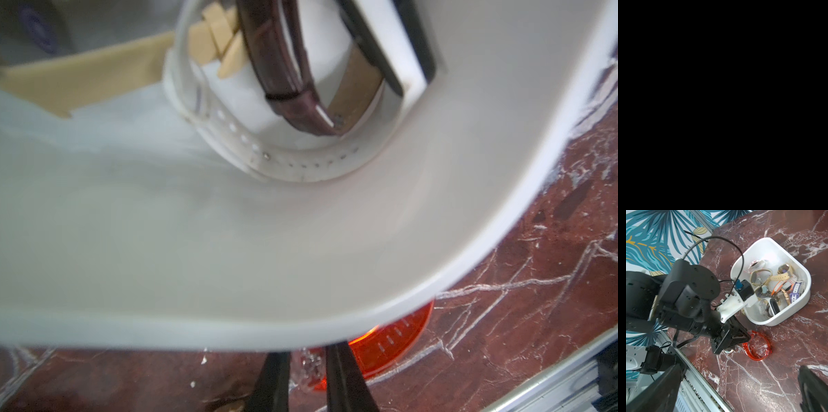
Input: Tell me how much farther the gripper must advance to line up with the loose watch at <753, 357>. (in centimetres)
Output: 16.2 cm
Input: Exercise: find the lateral displacement from the fingertips to the loose watch at <753, 357>. (in centimetres)
Output: right 4.3 cm
